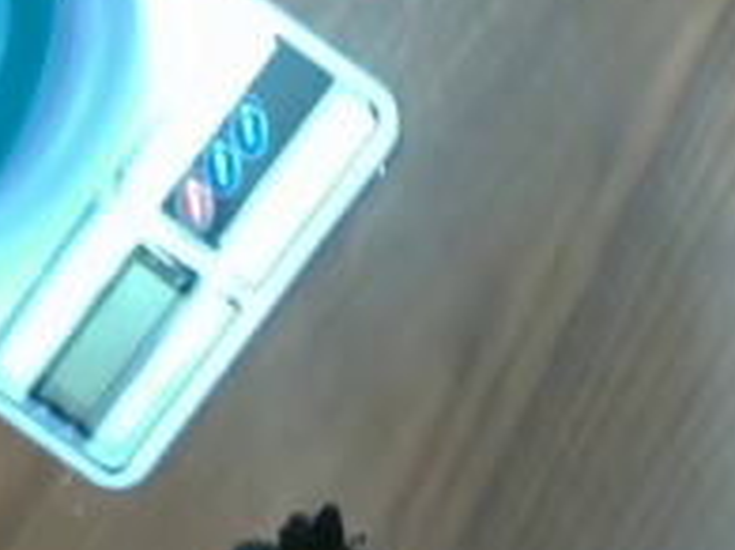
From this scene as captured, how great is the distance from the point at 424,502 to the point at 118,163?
14.4cm

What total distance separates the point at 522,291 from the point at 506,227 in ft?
0.068

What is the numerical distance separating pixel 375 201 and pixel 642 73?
0.306 ft

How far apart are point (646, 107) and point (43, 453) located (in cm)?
22.4

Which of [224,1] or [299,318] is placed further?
[299,318]

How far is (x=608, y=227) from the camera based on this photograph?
1.275 feet

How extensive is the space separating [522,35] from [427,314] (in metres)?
0.093

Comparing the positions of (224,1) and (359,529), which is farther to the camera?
(359,529)

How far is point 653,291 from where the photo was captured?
390mm

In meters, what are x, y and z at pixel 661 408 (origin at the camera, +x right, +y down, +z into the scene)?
(0.091, 0.041, 0.392)

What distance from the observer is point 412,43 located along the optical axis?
388mm

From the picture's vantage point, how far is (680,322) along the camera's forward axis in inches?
15.35

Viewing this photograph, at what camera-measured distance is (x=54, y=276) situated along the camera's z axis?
1.242 feet

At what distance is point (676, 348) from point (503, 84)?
0.324 ft

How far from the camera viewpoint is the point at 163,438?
38.8 centimetres

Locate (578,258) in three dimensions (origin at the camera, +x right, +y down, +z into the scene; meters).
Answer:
(0.066, -0.006, 0.390)

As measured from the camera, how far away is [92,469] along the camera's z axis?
15.29 inches

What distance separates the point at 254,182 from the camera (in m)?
0.377

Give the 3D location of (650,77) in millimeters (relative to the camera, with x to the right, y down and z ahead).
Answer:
(88, -62, 384)

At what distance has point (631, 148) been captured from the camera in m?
0.386
